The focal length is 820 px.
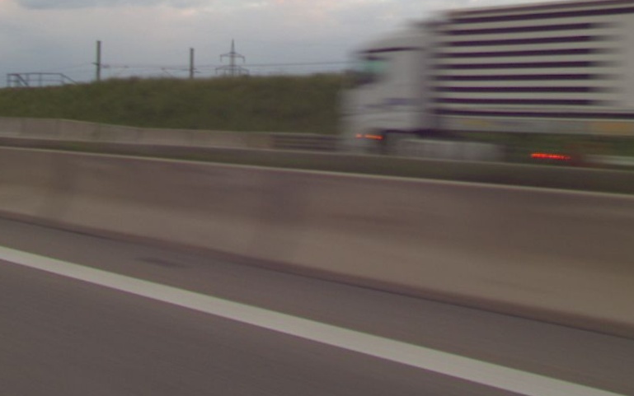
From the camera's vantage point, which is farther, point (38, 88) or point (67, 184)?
point (38, 88)

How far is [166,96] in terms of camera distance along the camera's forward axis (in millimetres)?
45480

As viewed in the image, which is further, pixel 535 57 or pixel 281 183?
pixel 535 57

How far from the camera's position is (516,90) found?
18.7 meters

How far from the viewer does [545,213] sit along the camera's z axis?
561 cm

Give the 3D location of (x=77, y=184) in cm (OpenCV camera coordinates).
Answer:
(-268, -17, 919)

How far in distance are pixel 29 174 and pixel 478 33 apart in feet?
40.9

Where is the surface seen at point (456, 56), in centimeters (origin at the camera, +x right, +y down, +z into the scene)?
(337, -335, 1976)

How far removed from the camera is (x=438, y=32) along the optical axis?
793 inches

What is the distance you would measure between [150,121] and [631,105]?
30.6 m

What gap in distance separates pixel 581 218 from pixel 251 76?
42.7m

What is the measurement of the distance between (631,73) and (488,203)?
1262cm

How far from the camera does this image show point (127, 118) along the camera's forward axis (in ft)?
148

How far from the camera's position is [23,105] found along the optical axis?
5408 centimetres

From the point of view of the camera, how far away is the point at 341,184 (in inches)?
265

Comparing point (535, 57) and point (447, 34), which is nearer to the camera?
point (535, 57)

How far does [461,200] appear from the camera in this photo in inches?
237

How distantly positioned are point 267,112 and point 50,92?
2233cm

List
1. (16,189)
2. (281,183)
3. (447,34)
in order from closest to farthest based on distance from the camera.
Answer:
(281,183), (16,189), (447,34)

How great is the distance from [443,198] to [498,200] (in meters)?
0.42

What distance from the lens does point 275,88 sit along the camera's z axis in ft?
133

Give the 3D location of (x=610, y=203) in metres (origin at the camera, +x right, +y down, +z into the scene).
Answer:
(1.86, 0.02, 5.30)

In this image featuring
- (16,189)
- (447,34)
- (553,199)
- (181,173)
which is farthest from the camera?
(447,34)
